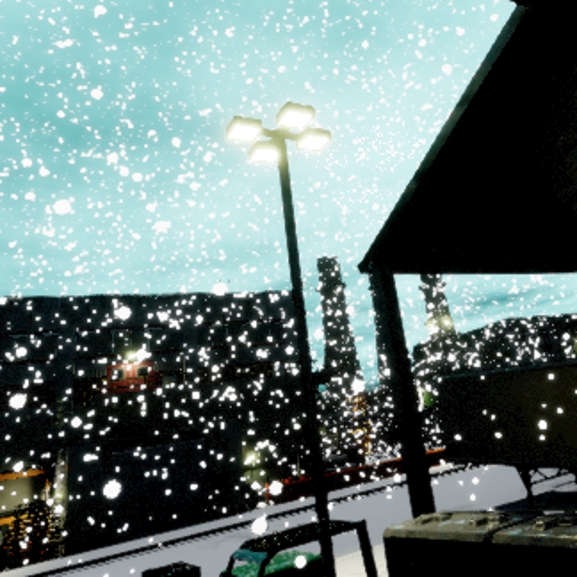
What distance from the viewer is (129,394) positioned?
39690 mm

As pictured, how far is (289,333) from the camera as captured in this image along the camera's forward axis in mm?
48331

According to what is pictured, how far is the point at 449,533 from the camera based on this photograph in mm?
6383

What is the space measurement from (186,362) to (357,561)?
100 ft

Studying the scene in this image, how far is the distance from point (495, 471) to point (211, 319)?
23571 millimetres

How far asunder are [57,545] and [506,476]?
898 inches

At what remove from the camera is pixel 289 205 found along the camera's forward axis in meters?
13.0

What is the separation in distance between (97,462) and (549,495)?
23423mm

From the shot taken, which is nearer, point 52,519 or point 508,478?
point 508,478

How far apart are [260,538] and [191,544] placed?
24.3 m

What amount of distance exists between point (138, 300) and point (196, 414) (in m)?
9.17

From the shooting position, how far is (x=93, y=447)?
110 ft

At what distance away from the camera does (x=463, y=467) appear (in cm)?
3669

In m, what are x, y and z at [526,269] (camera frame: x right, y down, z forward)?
(4.76, -0.37, 10.88)

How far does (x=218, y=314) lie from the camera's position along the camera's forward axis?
46.7 m

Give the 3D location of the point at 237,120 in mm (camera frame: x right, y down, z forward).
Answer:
(-1104, -3825, 12745)

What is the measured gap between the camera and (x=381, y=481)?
3759 cm

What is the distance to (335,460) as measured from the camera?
169ft

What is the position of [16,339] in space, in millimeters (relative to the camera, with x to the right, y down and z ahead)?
(-16859, 2706, 41276)
